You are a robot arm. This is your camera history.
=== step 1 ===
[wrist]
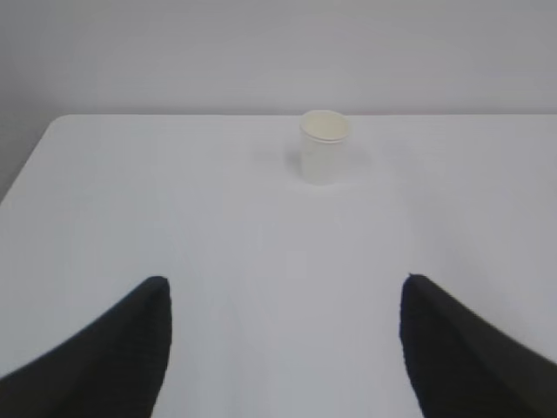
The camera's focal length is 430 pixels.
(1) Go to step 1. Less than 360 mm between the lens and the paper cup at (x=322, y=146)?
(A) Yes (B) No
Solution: B
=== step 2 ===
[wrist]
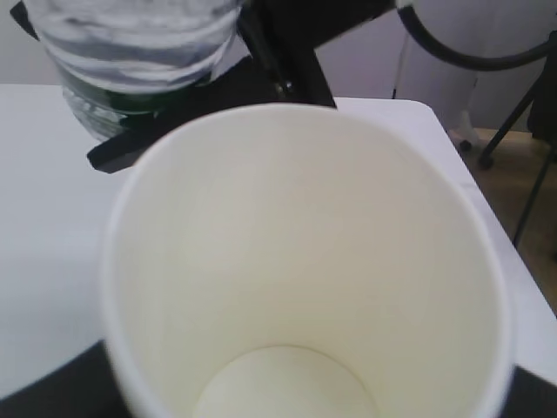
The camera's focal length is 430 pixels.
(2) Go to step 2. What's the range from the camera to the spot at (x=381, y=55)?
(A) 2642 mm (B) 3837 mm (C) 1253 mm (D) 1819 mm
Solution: D
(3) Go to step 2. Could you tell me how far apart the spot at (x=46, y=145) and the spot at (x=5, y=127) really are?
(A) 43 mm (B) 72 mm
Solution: B
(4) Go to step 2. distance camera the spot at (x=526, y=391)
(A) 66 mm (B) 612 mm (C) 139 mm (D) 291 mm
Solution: A
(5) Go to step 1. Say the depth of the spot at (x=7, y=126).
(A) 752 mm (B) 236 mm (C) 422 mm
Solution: A
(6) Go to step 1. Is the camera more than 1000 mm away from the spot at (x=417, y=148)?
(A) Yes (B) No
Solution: B
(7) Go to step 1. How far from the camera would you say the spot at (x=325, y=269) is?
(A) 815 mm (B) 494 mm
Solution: B
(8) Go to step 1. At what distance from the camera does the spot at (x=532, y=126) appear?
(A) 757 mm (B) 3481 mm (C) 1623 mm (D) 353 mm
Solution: A
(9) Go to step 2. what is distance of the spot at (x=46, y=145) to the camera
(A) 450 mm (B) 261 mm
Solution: A
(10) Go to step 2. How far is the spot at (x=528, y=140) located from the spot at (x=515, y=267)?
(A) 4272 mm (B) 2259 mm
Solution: B
